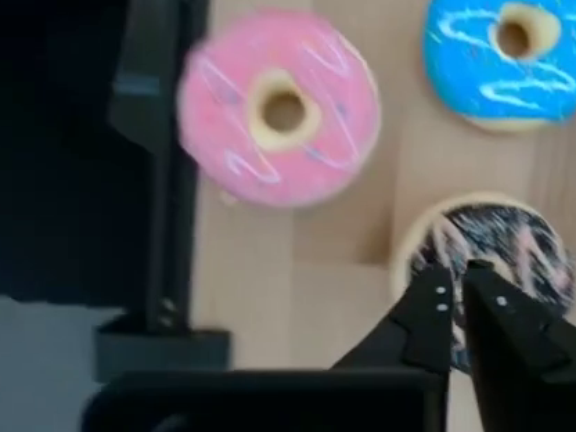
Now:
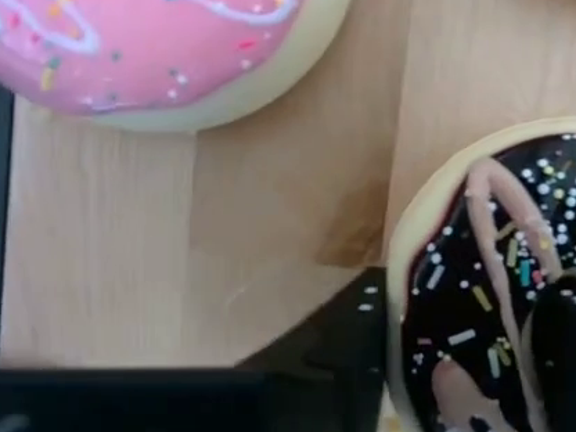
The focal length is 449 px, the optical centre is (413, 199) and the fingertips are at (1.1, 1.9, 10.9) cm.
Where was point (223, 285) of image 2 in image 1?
[310, 277]
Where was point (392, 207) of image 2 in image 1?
[394, 236]
